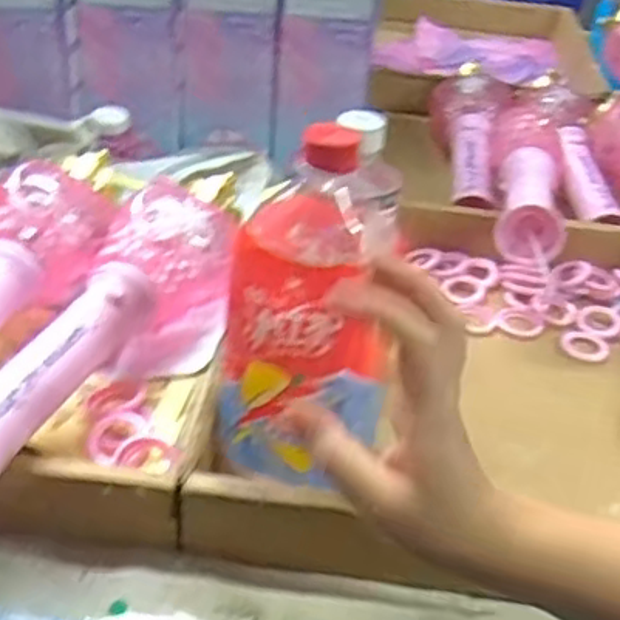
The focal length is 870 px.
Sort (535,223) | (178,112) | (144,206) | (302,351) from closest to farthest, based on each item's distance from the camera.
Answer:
(302,351) → (144,206) → (535,223) → (178,112)

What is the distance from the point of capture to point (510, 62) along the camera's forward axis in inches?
49.38

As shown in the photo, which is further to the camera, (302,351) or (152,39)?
(152,39)

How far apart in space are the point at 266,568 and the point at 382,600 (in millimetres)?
67

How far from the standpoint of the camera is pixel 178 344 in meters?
0.591

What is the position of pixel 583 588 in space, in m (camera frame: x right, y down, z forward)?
(0.120, 0.122, 0.379)

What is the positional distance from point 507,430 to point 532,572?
0.221 metres

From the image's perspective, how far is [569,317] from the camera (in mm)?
716

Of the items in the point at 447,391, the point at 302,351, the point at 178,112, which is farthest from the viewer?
the point at 178,112

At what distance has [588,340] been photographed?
0.694 meters

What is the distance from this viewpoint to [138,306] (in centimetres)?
53.3

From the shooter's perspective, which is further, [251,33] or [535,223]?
[251,33]

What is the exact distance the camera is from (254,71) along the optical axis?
2.723 ft

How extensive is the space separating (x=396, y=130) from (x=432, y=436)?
26.99 inches

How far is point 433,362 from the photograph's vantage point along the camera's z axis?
364 millimetres

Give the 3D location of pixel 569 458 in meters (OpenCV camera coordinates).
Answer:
(0.174, 0.100, 0.582)

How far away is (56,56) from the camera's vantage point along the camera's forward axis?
2.473ft

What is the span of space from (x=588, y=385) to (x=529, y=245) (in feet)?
0.382

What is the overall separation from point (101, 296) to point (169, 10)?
35.4 centimetres

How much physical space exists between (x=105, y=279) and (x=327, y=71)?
399 millimetres

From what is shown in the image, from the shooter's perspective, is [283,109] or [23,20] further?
[283,109]

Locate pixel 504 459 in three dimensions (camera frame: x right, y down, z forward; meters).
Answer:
(0.130, 0.100, 0.578)

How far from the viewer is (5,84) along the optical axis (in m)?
0.760
